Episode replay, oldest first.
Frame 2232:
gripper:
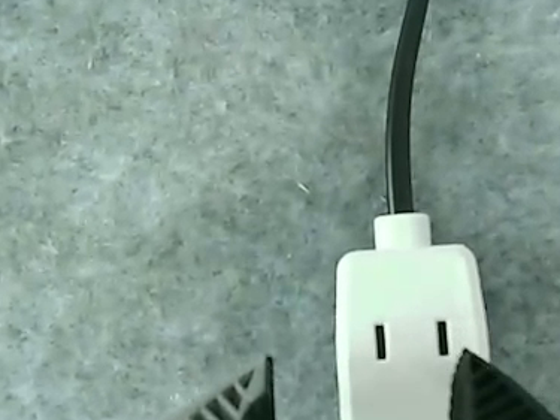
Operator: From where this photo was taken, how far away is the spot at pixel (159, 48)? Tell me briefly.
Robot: Roughly 0.147 meters from the viewpoint.
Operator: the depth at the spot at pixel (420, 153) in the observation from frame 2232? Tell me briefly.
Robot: Close to 0.136 meters.
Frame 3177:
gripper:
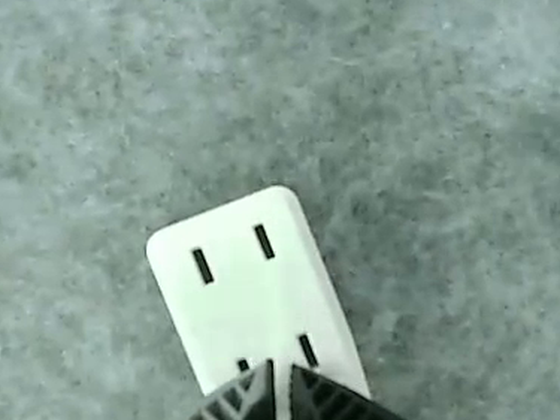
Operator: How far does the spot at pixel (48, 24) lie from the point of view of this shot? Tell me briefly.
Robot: I'd say 0.117 meters.
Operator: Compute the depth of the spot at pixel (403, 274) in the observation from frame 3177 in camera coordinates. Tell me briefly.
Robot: It's roughly 0.124 meters from the lens.
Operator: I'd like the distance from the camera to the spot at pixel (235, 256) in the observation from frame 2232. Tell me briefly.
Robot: I'd say 0.143 meters.
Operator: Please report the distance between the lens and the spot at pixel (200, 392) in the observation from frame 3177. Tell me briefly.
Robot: Maybe 0.126 meters.
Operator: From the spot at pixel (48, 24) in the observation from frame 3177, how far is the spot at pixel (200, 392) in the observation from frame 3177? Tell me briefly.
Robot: Close to 0.068 meters.
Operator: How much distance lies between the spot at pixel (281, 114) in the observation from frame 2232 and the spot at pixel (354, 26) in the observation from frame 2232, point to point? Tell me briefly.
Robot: It's about 0.023 meters.
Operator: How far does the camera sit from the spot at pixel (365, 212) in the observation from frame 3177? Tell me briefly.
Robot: The spot at pixel (365, 212) in the observation from frame 3177 sits about 0.122 meters away.
